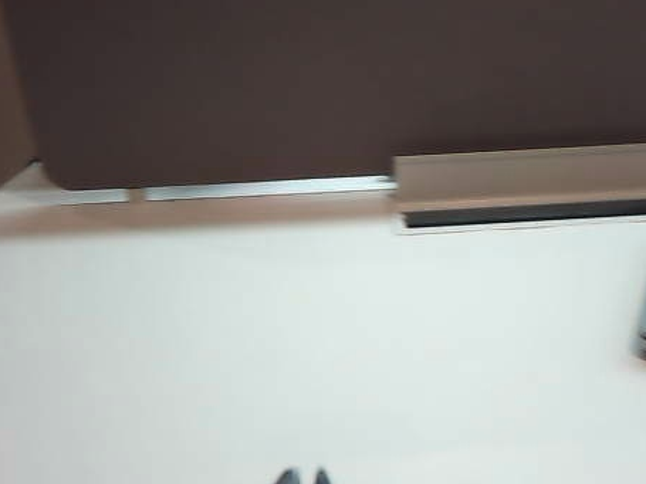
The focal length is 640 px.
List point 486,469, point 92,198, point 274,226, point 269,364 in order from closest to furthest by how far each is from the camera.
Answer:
point 486,469, point 269,364, point 274,226, point 92,198

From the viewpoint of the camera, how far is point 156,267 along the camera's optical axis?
2.068 feet

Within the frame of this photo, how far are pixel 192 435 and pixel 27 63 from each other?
0.519 metres

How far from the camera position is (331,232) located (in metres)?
0.691

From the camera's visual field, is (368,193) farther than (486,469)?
Yes

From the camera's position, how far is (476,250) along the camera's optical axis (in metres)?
0.620

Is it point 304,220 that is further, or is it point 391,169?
point 391,169

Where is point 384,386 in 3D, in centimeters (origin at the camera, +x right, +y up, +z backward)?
(4.1, -9.6, -42.7)

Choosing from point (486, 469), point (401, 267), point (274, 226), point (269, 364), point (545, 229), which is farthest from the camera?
point (274, 226)

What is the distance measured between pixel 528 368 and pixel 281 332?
0.186m

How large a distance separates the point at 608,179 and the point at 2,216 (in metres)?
0.724

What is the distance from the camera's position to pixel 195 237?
27.40 inches

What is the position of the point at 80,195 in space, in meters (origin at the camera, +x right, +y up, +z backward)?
(-0.311, 0.061, -0.857)

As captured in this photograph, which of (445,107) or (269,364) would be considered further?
(445,107)

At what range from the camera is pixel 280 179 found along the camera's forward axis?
2.616ft

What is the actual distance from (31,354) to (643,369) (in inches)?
17.24

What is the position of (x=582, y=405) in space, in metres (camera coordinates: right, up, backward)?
(0.162, -0.102, -0.394)

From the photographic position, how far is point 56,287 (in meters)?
0.603

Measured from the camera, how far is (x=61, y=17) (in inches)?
27.92

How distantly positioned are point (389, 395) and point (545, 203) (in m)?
0.417

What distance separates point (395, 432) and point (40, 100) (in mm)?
582

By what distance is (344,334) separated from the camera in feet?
1.618

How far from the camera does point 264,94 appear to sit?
0.747 meters
